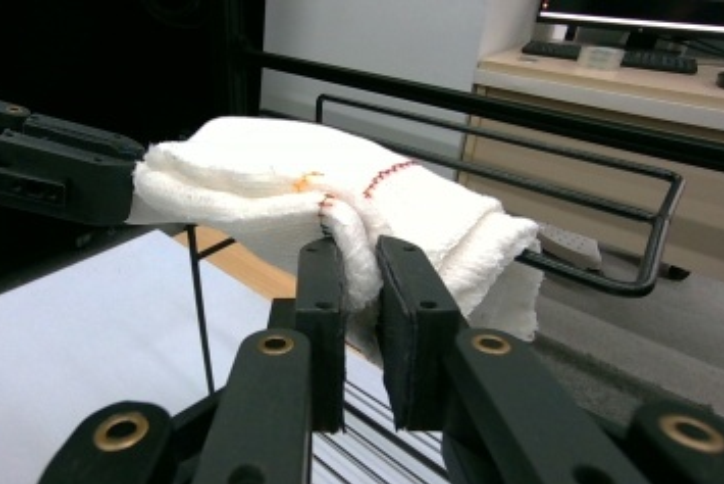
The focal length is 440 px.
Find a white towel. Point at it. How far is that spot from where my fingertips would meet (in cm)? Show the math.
Where the fingertips would meet: at (354, 270), depth ≈ 11.2 cm
White towel: at (280, 180), depth ≈ 12.2 cm
Ahead = object depth − fingertip depth = 12.2 − 11.2 = 1.0 cm
Right of the fingertips ≈ -1.9 cm
Down from the fingertips ≈ -2.4 cm
Straight-line distance = √(ahead² + right² + down²) = √(1.0² + (-1.9)² + (-2.4)²) = 3.2 cm
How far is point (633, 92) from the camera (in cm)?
103.0
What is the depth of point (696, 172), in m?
1.042
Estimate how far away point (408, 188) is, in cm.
10.8
